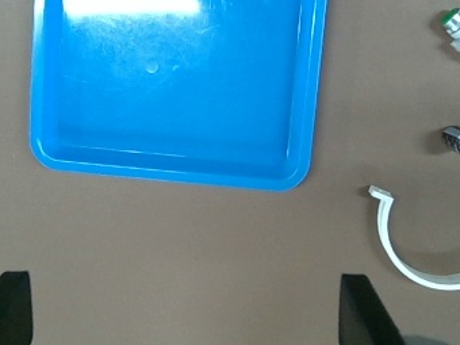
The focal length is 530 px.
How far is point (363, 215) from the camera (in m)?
0.638
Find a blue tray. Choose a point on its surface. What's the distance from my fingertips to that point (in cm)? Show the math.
Where the fingertips would meet: pixel (185, 304), depth ≈ 16.4 cm
Blue tray: pixel (176, 60), depth ≈ 62.8 cm
Ahead = object depth - fingertip depth = 62.8 - 16.4 = 46.4 cm
Right of the fingertips ≈ -3.9 cm
Down from the fingertips ≈ -11.7 cm
Total distance = √(ahead² + right² + down²) = √(46.4² + (-3.9)² + (-11.7)²) = 48.0 cm
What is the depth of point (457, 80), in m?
0.613
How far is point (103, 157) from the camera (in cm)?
63.4
